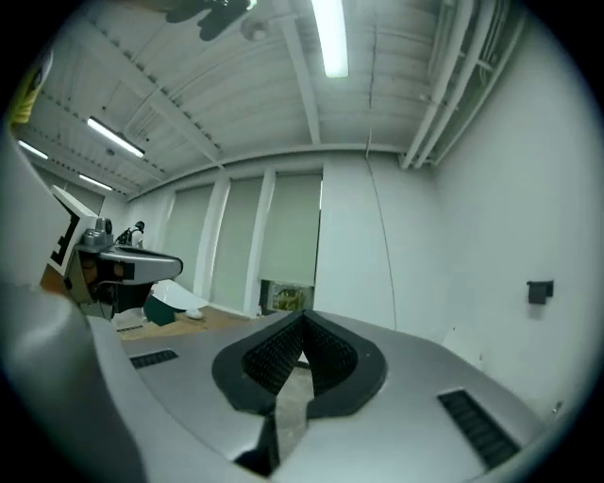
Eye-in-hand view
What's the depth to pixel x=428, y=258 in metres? 1.28
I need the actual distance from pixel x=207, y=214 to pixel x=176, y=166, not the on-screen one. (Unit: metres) 1.55
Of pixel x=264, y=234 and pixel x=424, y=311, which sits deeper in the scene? pixel x=264, y=234
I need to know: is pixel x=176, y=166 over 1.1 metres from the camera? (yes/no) Yes.
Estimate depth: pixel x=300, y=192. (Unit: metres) 1.92
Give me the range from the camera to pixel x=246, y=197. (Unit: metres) 2.12
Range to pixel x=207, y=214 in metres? 2.06
